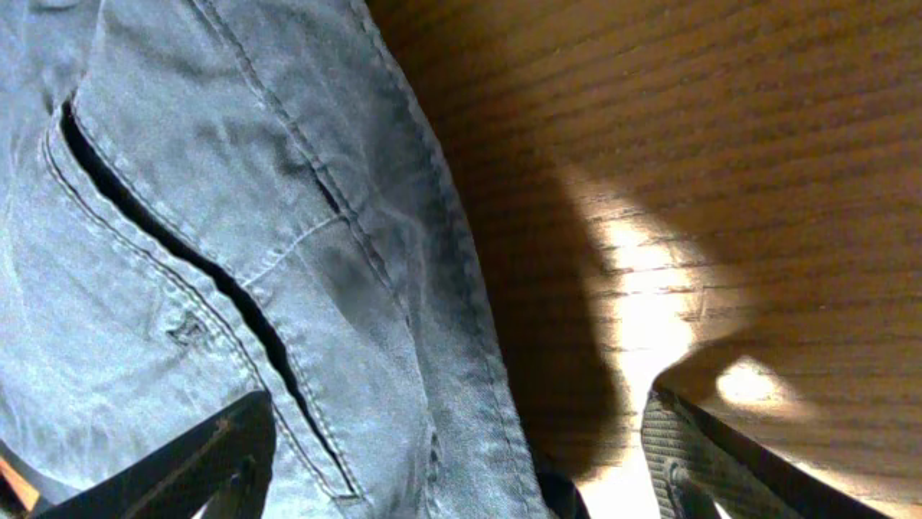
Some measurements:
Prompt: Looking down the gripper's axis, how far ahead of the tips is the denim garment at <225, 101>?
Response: 0.039 m.

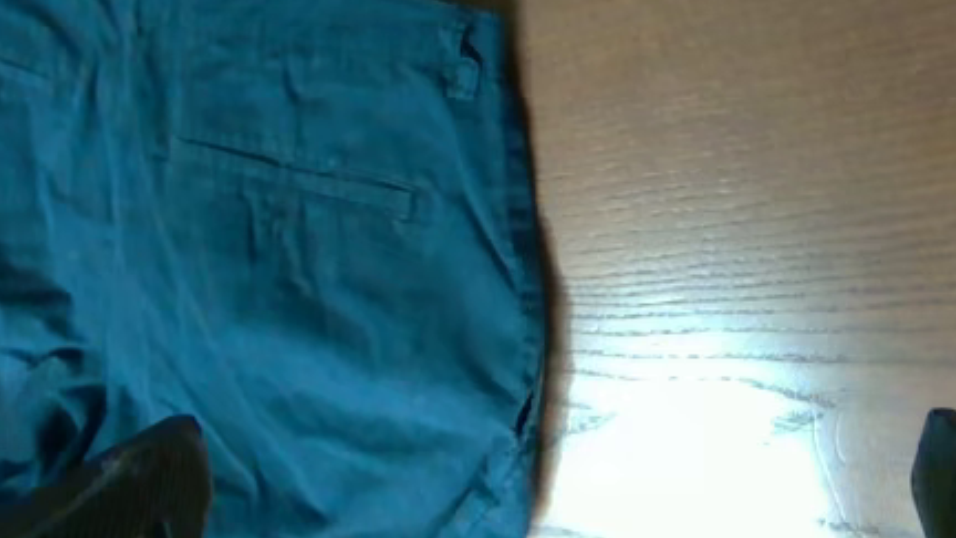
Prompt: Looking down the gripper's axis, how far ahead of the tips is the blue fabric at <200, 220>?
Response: 0.262 m.

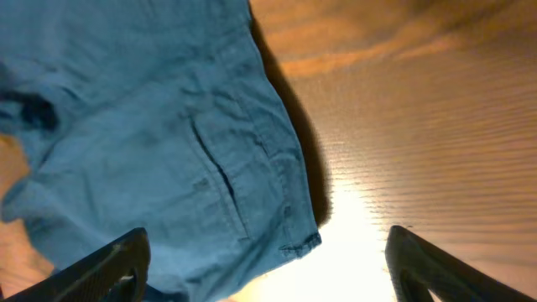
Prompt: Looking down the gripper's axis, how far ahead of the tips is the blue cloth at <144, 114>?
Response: 0.232 m.

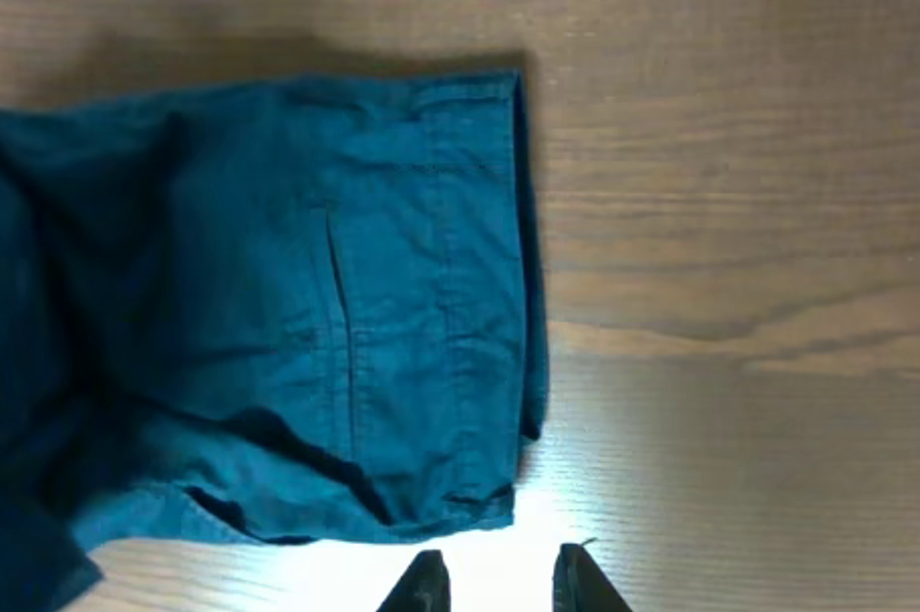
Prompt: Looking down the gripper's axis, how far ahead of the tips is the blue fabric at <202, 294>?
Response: 0.264 m.

